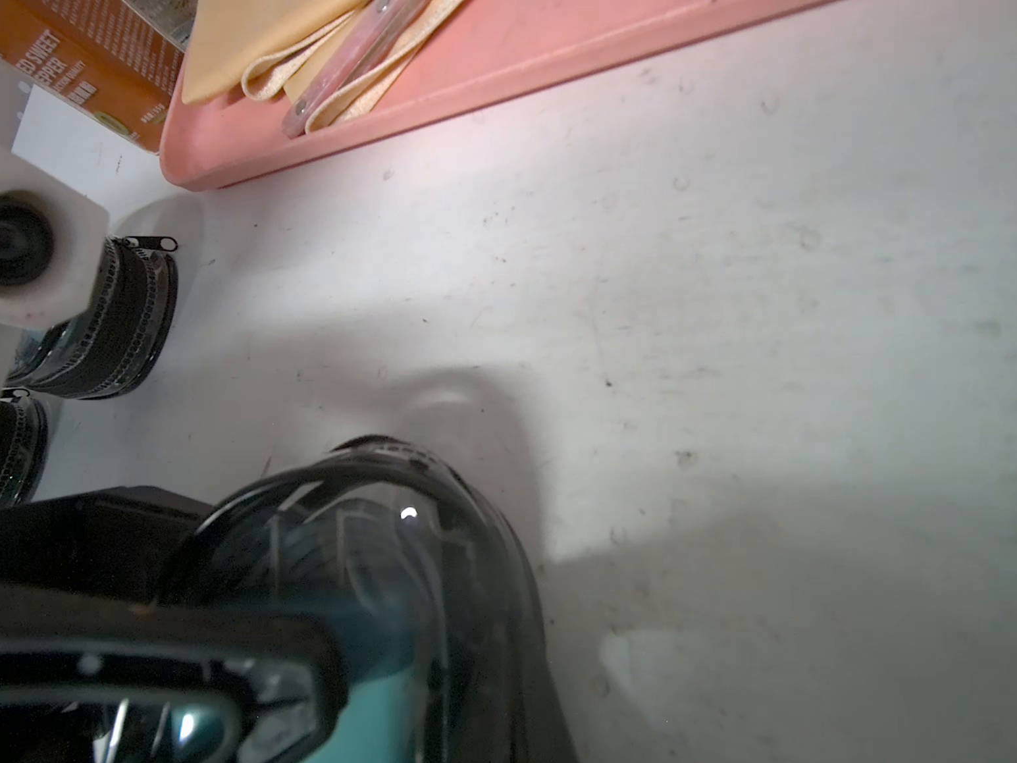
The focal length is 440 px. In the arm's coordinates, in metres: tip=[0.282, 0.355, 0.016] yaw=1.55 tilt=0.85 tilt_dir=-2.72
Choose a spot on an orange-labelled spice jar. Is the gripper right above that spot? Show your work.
Orange-labelled spice jar: pixel (68, 62)
Where the gripper would land: (529, 634)
Error right in the image ~ -0.198 m
Error up in the image ~ 0.205 m
Image right, in the arm's axes = (cos(yaw), sin(yaw)) = (cos(1.55), sin(1.55)) = (0.021, 1.000)
Image up, in the arm's axes = (-sin(yaw), cos(yaw)) = (-1.000, 0.021)
Move = error right * image right + error up * image up = -0.198 * (0.021, 1.000) + 0.205 * (-1.000, 0.021) = (-0.209, -0.194) m
Target = tip + move = (0.282, 0.355) + (-0.209, -0.194) = (0.073, 0.161) m
Distance to move = sqrt((-0.209)**2 + (-0.194)**2) = 0.285 m
Lined up (within 0.02 m)? 0.285 >= 0.02, so no
